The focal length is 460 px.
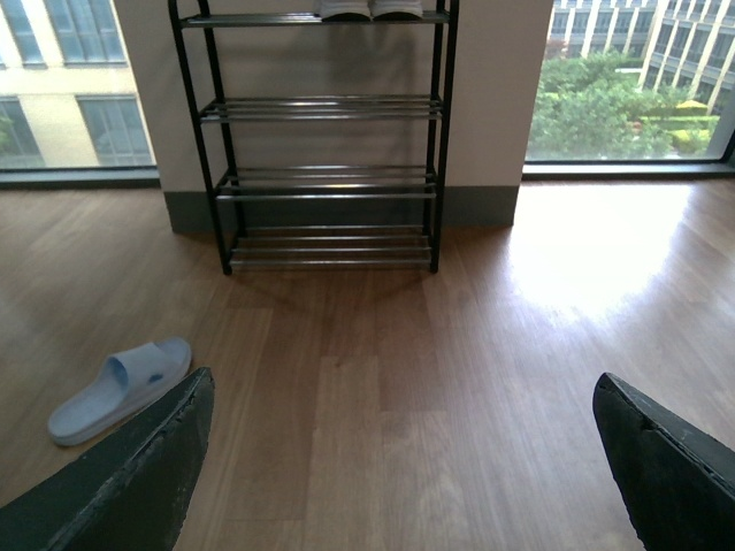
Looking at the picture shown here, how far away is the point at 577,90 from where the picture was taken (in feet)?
4.758

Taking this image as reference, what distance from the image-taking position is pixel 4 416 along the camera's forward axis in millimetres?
716

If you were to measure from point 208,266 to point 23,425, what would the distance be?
0.497 meters

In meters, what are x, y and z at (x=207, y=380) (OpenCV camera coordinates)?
(-0.033, 0.022, 0.093)

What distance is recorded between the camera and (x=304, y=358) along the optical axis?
827mm

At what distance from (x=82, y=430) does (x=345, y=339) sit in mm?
445

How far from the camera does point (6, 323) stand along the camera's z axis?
91.4 cm

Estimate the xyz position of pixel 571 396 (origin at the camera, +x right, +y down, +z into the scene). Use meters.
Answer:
(0.335, 0.199, 0.748)

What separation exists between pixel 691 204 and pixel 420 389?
1150 millimetres

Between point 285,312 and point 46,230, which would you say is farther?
point 46,230

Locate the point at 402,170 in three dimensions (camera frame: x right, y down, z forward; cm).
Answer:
(8.8, -26.9, 118.2)

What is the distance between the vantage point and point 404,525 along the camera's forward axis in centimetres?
57.5

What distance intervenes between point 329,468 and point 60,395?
0.479m

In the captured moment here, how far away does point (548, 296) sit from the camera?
0.985m

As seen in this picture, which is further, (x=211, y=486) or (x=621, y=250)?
(x=621, y=250)

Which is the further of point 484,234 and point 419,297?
point 484,234

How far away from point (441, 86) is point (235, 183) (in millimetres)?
558

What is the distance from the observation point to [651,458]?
8.0cm

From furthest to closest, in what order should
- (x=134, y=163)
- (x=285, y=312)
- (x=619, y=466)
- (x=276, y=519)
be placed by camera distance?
1. (x=134, y=163)
2. (x=285, y=312)
3. (x=276, y=519)
4. (x=619, y=466)

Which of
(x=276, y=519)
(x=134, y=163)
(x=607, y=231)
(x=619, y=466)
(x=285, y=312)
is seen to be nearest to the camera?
(x=619, y=466)

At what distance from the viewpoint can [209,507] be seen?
0.592 metres

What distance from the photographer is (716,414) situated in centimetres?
71.0

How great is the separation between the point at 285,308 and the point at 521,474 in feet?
1.784
